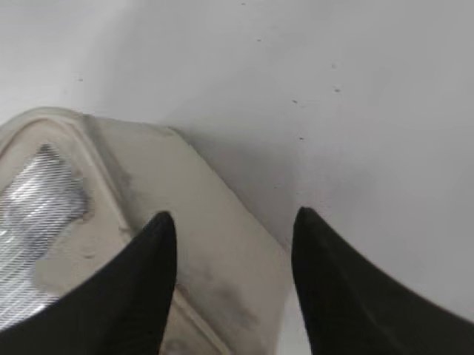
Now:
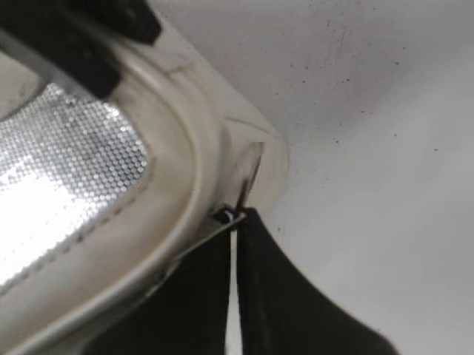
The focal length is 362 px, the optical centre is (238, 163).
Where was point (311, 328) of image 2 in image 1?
on the gripper
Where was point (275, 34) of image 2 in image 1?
[297, 207]
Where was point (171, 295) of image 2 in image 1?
on the gripper
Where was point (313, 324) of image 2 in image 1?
on the gripper
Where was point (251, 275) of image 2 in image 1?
on the gripper
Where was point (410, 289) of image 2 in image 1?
out of view
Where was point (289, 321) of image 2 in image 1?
on the gripper
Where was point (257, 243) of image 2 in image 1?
on the gripper
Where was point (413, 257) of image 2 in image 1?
out of view
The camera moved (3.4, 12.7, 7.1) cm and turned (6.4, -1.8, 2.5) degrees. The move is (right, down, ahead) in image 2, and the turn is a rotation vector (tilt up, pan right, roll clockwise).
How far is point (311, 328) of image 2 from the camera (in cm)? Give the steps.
Same point in image 1: it moves with the camera, so can't triangulate
Depth ≈ 6.1 cm
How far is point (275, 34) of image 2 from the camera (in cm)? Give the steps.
Same point in image 1: (297, 207)
Lens distortion: small
Corrected for the turn = (297, 207) rotated by (-6.4, 1.8, -2.5) degrees = (313, 246)
Parallax in y = 246 - 34 = 212 px
Pixels from centre = 246 - 163 = 83 px
Depth = (focal length * move down - pixels from centre * move ahead) / parallax = (362 * 12.7 - 83 * 7.1) / 212 = (4597.4 - 589.3) / 212 = 4008.1 / 212 = 18.9 cm
